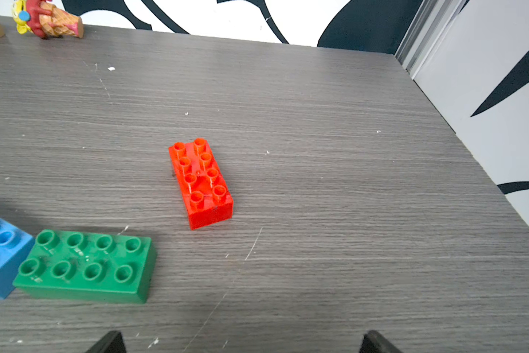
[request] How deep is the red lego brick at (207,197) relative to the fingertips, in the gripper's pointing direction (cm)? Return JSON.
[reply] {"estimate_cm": 8.6}
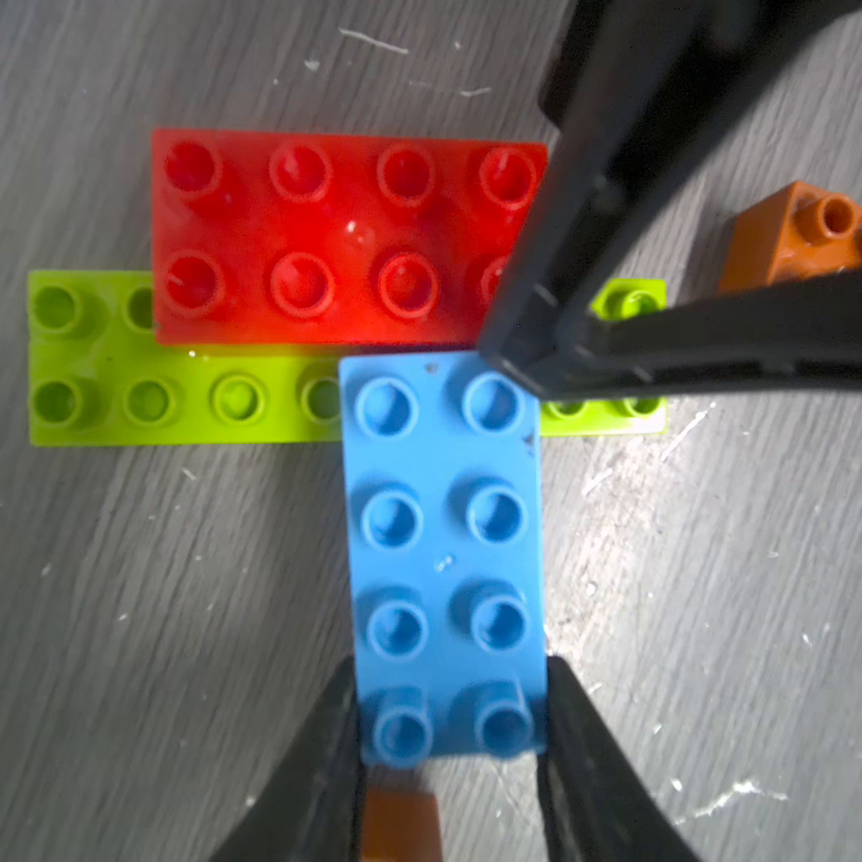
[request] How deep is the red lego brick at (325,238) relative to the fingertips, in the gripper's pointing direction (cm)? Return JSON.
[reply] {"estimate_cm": 2.0}
